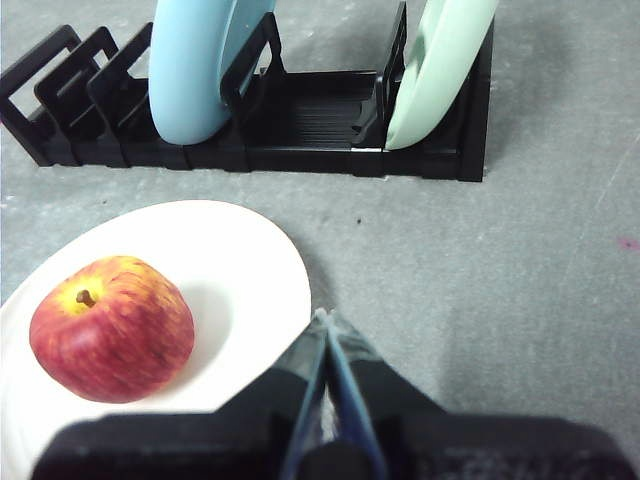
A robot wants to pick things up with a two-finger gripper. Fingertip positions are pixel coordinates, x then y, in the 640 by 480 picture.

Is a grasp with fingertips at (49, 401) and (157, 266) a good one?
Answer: Yes

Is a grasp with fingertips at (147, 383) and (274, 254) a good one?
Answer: No

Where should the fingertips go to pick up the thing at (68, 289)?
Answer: [[48, 402], [184, 271]]

